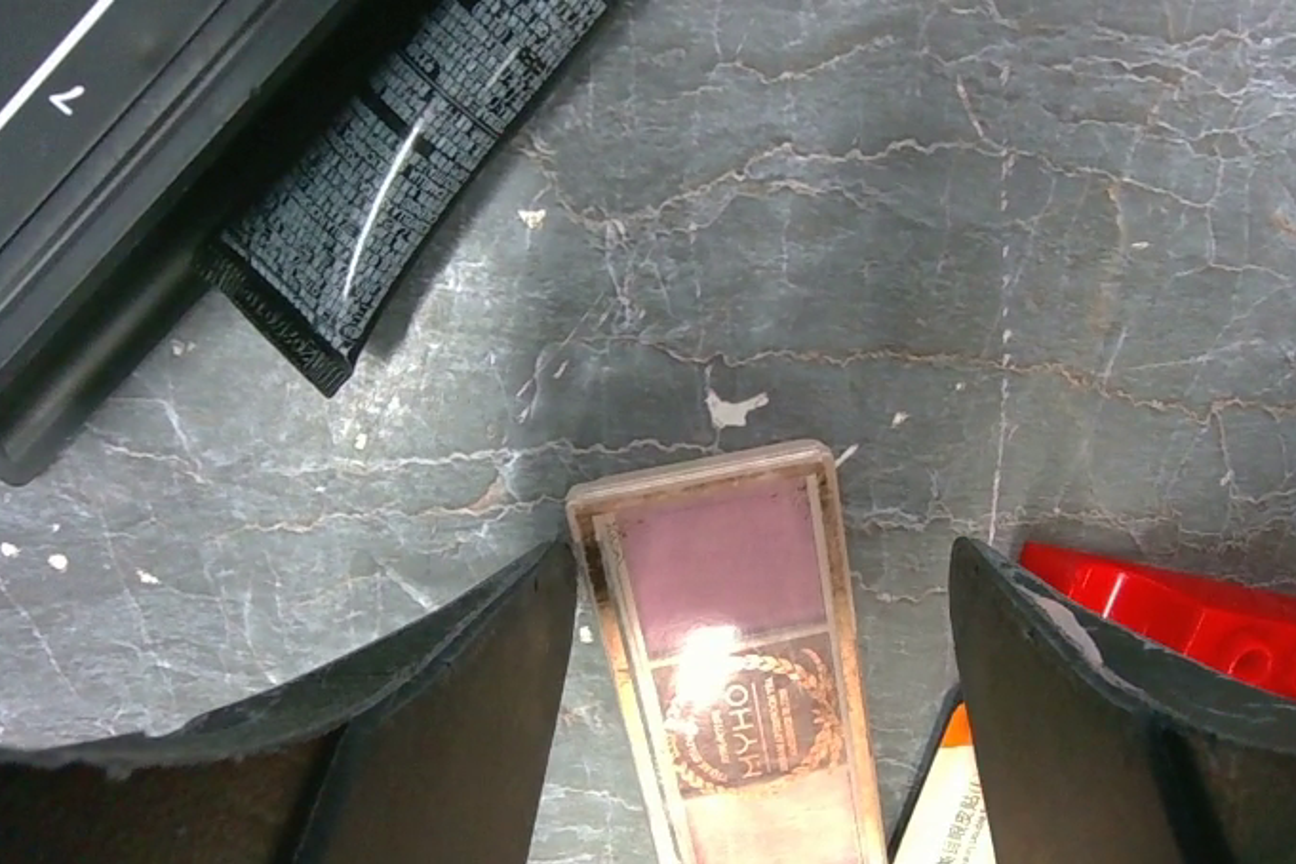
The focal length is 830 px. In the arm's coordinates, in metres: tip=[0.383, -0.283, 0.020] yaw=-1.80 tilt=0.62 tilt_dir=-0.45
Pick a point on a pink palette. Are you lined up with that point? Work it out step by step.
Pink palette: pixel (739, 686)
Going straight down, the gripper lands at: (756, 559)
Offset right in the image: about -0.003 m
Offset up in the image: about -0.027 m
Image right, in the arm's axes = (cos(yaw), sin(yaw)) = (cos(-1.80), sin(-1.80)) = (-0.227, -0.974)
Image up, in the arm's axes = (-sin(yaw), cos(yaw)) = (0.974, -0.227)
Move = offset right * image right + offset up * image up = -0.003 * (-0.227, -0.974) + (-0.027) * (0.974, -0.227) = (-0.026, 0.009) m
Goal = tip + move = (0.383, -0.283) + (-0.026, 0.009) = (0.357, -0.274) m
Length of the move = sqrt((-0.026)^2 + 0.009^2) = 0.028 m
Lined up (within 0.02 m)? 0.028 >= 0.02, so no
